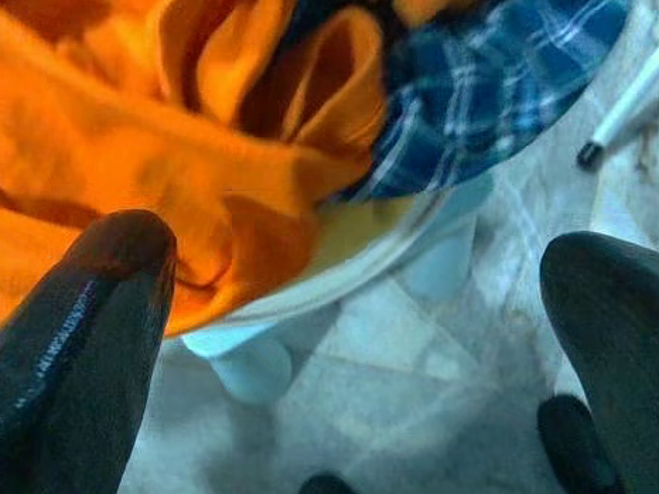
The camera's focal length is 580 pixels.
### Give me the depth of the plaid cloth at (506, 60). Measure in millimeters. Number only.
142

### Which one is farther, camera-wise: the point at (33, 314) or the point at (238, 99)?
point at (238, 99)

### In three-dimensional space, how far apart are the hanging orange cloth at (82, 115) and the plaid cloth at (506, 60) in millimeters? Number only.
104

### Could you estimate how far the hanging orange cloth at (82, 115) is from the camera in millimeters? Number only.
131

